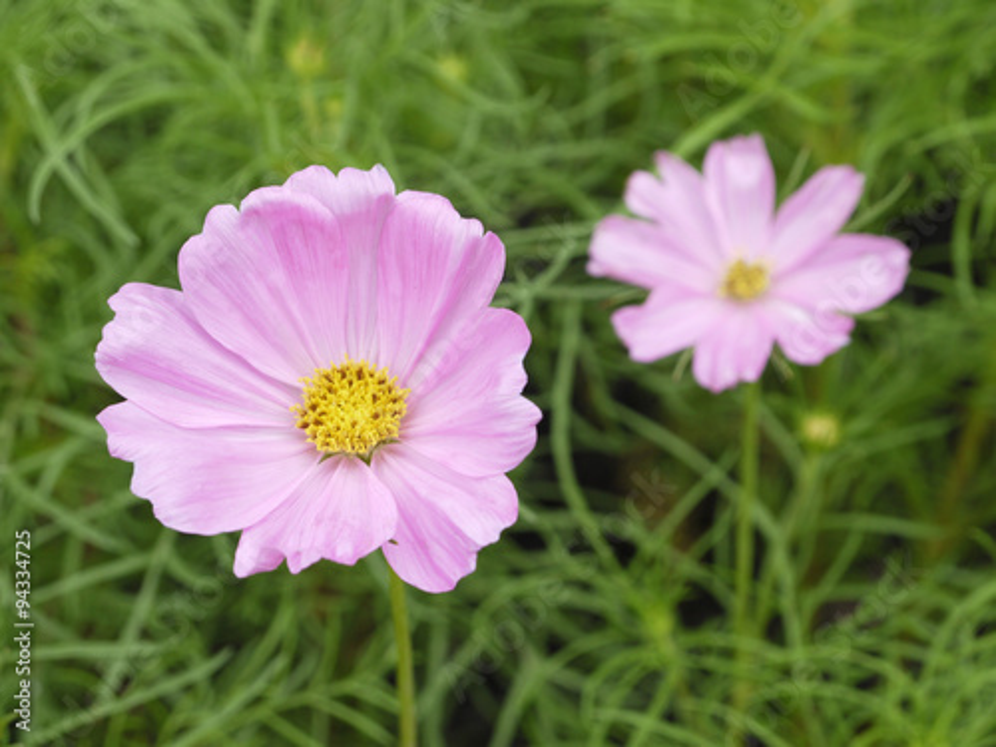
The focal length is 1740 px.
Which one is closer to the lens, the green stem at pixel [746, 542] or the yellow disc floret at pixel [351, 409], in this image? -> The yellow disc floret
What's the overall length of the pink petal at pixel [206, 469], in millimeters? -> 29 millimeters
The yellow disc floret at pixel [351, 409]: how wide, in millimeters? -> 15 millimeters
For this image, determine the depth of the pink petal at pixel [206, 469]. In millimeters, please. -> 263 millimeters
